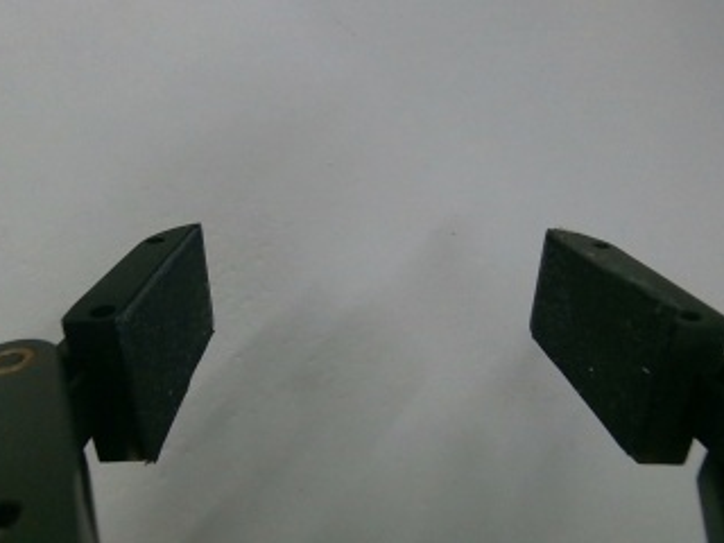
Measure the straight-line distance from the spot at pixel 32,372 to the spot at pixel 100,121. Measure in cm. 11.8 cm
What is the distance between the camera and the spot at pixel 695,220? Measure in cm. 15.2 cm
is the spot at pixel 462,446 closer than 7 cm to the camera no
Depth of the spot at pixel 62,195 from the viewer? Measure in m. 0.146 m
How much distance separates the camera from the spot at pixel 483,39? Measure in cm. 17.6 cm
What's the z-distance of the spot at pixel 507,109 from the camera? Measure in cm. 16.5 cm
